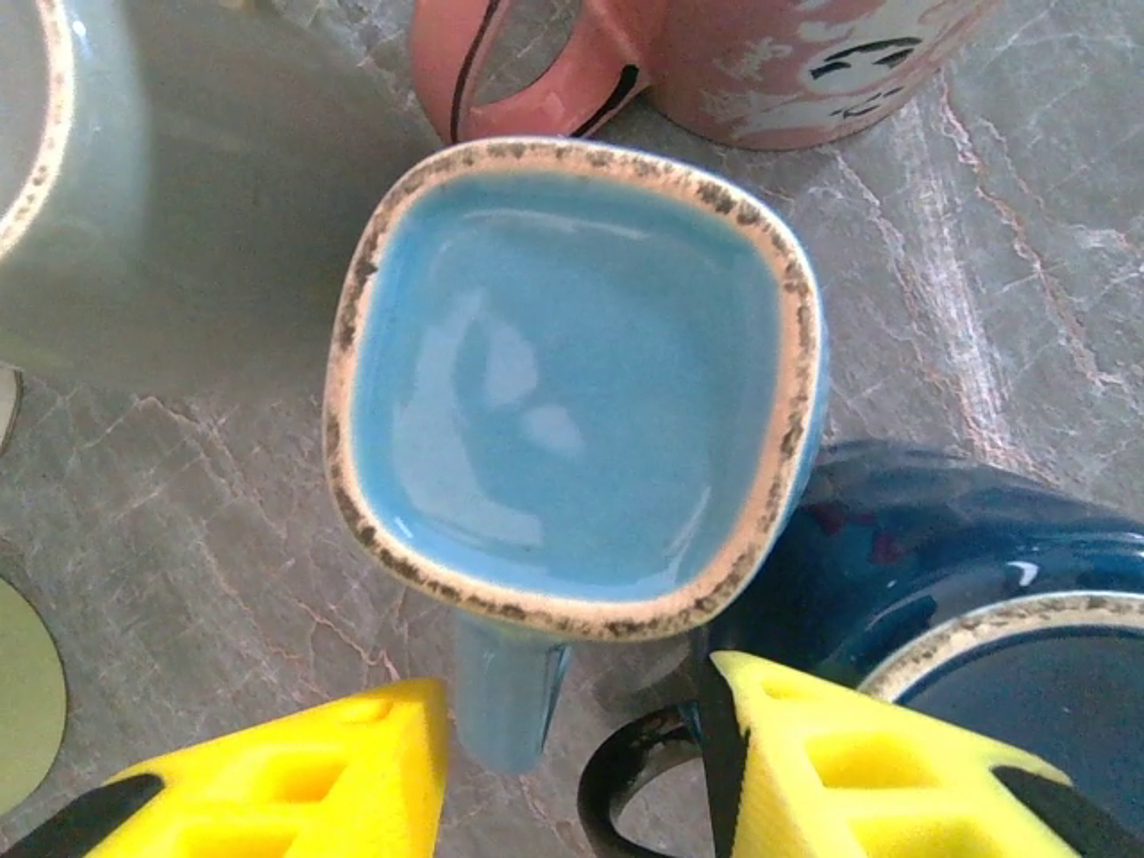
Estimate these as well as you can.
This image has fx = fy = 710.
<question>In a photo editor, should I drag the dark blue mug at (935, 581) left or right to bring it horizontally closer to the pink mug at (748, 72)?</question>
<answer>Left</answer>
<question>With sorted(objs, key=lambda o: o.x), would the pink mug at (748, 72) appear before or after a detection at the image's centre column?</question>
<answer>After</answer>
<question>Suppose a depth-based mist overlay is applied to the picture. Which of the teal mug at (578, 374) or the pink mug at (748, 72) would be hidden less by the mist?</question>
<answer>The teal mug</answer>
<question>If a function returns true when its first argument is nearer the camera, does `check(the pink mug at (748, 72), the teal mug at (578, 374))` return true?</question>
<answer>No</answer>
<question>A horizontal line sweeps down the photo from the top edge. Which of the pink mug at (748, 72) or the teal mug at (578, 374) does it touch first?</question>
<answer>The pink mug</answer>
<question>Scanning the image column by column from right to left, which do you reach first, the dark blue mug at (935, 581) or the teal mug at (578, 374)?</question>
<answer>The dark blue mug</answer>
